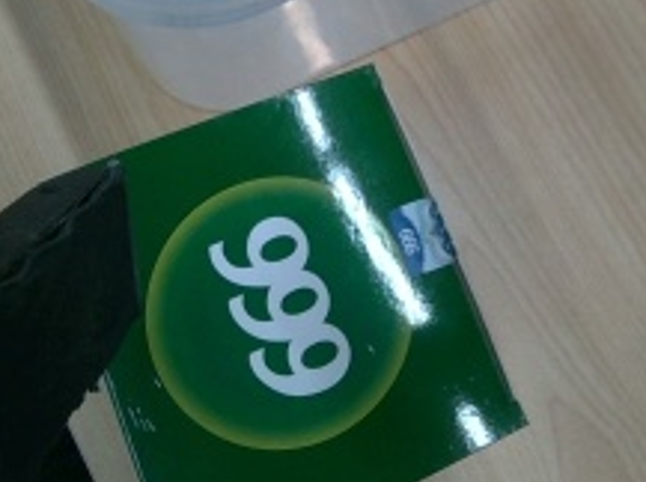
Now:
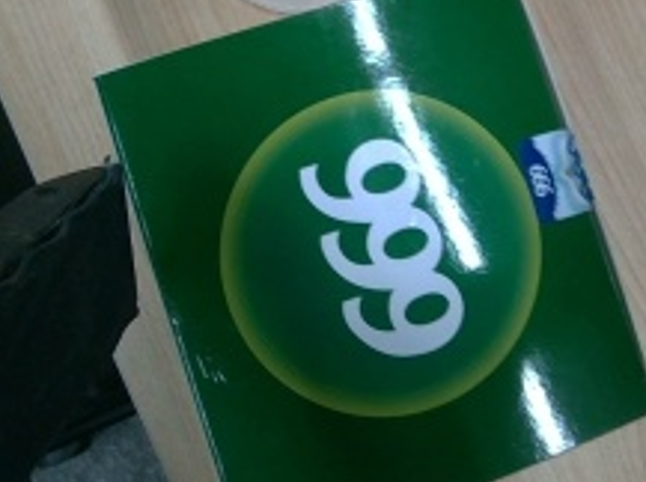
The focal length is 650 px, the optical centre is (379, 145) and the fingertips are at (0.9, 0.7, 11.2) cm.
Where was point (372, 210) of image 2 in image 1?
[270, 275]
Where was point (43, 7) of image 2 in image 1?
[1, 119]
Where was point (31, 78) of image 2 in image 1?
out of view
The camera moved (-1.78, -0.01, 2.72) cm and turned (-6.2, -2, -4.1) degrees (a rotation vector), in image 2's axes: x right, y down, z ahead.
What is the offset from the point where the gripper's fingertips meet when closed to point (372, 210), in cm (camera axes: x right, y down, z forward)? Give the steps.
Match in image 1: (270, 275)
Lens distortion: small
With the camera's turn undone = (270, 275) rotated by (6.2, 2, 4.1) degrees = (288, 196)
Disparity in x = 288 - 372 = -84 px
Pixels from centre = 288 - 379 = -91 px
Depth = (focal length * move right - pixels from centre * move ahead) / disparity = (650 * (-1.78) - (-91) * 2.72) / (-84) = (-1157 - (-247.52)) / (-84) = -909.48 / (-84) = 10.8 cm
Right of the camera = (x - centre x) * depth / focal length = (372 - 379) * 10.8 / 650 = -0.1 cm
Down from the camera = (y - centre y) * depth / focal length = (210 - 145) * 10.8 / 650 = 1.1 cm
From the fingertips = (right, down, depth) - fingertips = (-0.1, 1.1, 10.8) - (0.9, 0.7, 11.2) = (-1.0, 0.4, -0.4) cm
Between the fingers? yes
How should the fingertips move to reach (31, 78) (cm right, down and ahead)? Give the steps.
Match in image 1: out of view, so can't triangulate
Depth: about 17.8 cm
Right of the camera = (x - centre x) * depth / focal length = (31 - 379) * 17.8 / 650 = -9.5 cm
Down from the camera = (y - centre y) * depth / focal length = (78 - 145) * 17.8 / 650 = -1.8 cm
From the fingertips = (right, down, depth) - fingertips = (-9.5, -1.8, 17.8) - (0.9, 0.7, 11.2) = (-10.4, -2.5, 6.6) cm
Between the fingers? no
